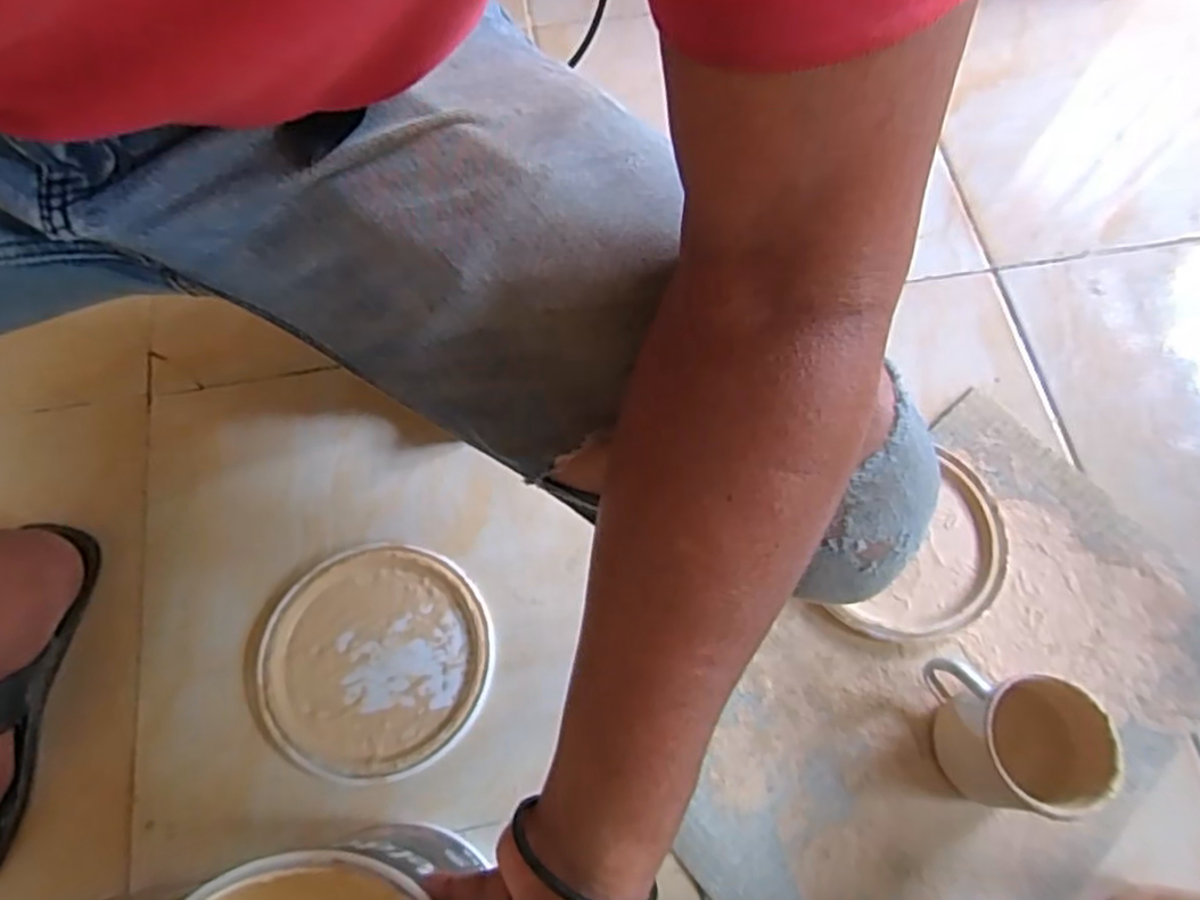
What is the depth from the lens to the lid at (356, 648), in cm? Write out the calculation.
Edge pixels: (251, 663), (493, 663)
Physical size across the view ≈ 19.0 cm
Apparent size = 493 − 251 = 242 px
Focal length ≈ 720 px
Depth = focal length × physical size ÷ apparent size = 720 × 19.0 ÷ 242 = 56.5 cm
